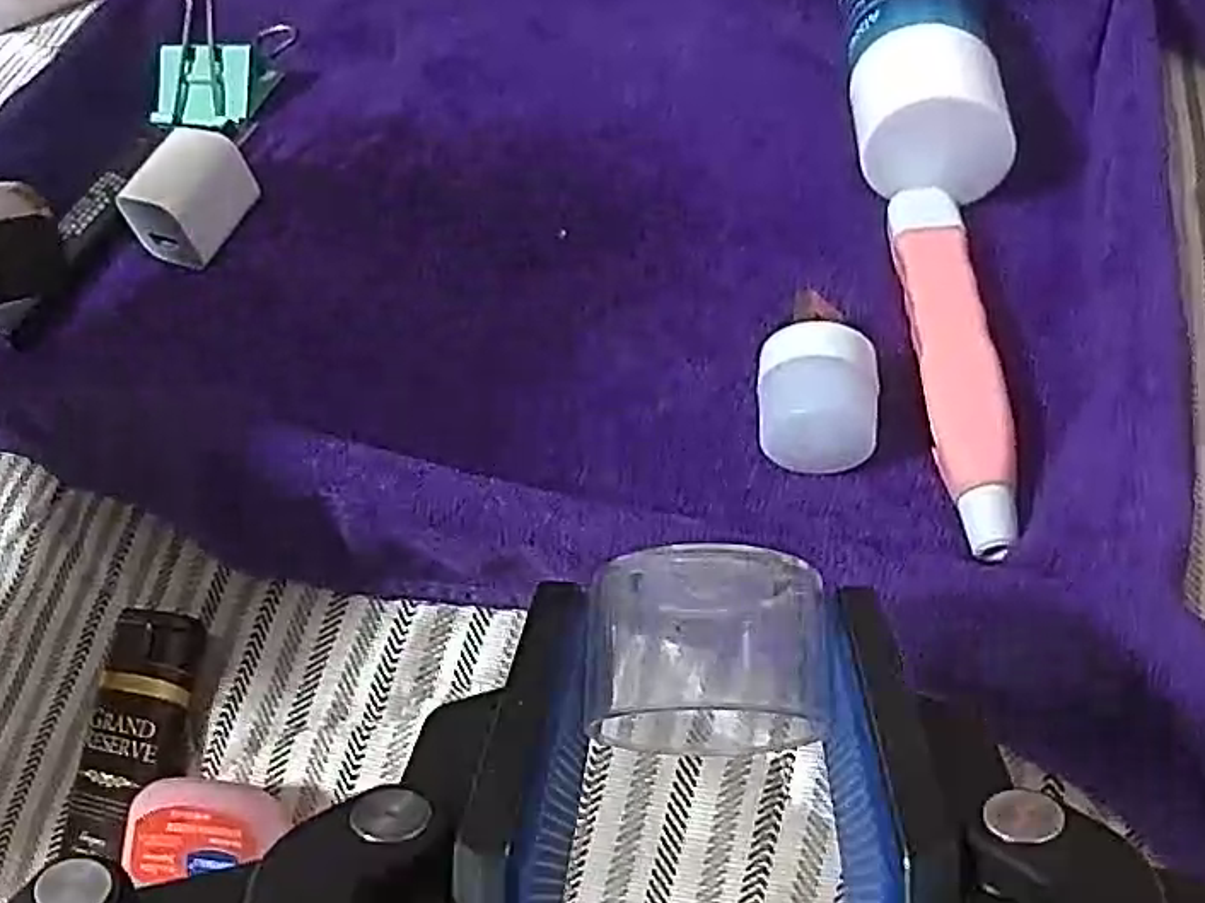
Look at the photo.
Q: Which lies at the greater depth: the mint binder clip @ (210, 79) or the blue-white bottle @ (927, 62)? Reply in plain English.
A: For the mint binder clip @ (210, 79) versus the blue-white bottle @ (927, 62), the deeper object is the mint binder clip.
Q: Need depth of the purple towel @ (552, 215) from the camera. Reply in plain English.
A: The camera is separated from the purple towel @ (552, 215) by 0.258 metres.
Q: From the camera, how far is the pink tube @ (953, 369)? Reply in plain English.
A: Measured from the camera, the pink tube @ (953, 369) is 0.202 metres away.
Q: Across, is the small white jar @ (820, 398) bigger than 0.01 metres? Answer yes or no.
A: Yes.
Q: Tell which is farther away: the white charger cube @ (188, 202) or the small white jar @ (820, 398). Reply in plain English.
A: When the white charger cube @ (188, 202) and the small white jar @ (820, 398) are compared by camera distance, the farther is the white charger cube.
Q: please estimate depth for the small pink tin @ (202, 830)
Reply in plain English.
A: As far as I can tell, the small pink tin @ (202, 830) is 0.158 metres from the camera.
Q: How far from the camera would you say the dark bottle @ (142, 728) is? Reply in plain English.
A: From the lens, the dark bottle @ (142, 728) is about 0.181 metres away.
